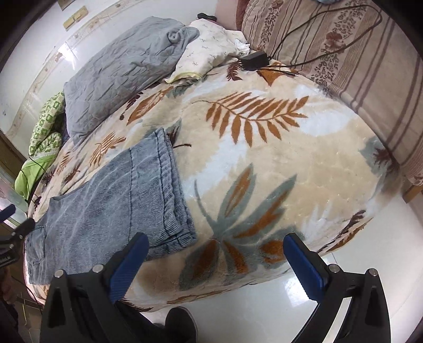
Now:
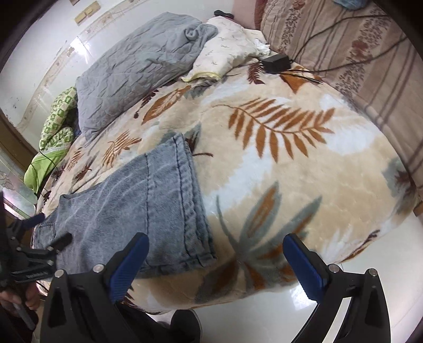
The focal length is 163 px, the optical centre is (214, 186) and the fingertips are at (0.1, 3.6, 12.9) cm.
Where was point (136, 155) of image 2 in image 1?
[121, 151]
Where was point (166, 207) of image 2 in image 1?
[147, 193]
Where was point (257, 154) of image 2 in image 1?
[232, 141]
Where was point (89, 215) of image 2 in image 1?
[78, 211]
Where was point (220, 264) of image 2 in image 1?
[199, 245]
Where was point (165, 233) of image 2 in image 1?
[146, 217]
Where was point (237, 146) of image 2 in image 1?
[214, 135]
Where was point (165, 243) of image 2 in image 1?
[146, 227]
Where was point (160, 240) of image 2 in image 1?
[142, 224]
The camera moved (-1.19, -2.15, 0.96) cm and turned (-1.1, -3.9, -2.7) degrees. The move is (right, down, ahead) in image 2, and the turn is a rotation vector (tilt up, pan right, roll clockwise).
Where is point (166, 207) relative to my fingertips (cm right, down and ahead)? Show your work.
Same point in image 1: (147, 193)
Lens distortion: small
With the camera's turn undone = (147, 193) rotated by (1.1, 3.9, 2.7) degrees = (159, 187)
Disparity in y = 187 - 207 = -20 px
Pixels from centre = 187 - 186 = 1 px
Depth = (focal length * move down - pixels from centre * move ahead) / disparity = (163 * (-2.15) - 1 * 0.96) / (-20) = (-350.45 - 0.96) / (-20) = -351.41 / (-20) = 17.6 cm
Right of the camera ~ -5.4 cm
Down from the camera ~ 2.4 cm
Offset = (right, down, depth) - fingertips = (-5.4, 2.4, 17.6) - (0.1, 3.6, 12.9) = (-5.5, -1.2, 4.7) cm
Between the fingers? no
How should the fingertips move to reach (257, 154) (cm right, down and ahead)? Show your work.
Same point in image 1: (232, 141)
Lens distortion: small
With the camera's turn undone = (232, 141) rotated by (1.1, 3.9, 2.7) degrees = (246, 138)
Disparity in y = 138 - 154 = -16 px
Pixels from centre = 138 - 186 = -48 px
Depth = (focal length * move down - pixels from centre * move ahead) / disparity = (163 * (-2.15) - (-48) * 0.96) / (-16) = (-350.45 - (-46.08)) / (-16) = -304.37 / (-16) = 19.0 cm
Right of the camera ~ 5.2 cm
Down from the camera ~ -3.9 cm
Offset = (right, down, depth) - fingertips = (5.2, -3.9, 19.0) - (0.1, 3.6, 12.9) = (5.1, -7.5, 6.1) cm
Between the fingers? no
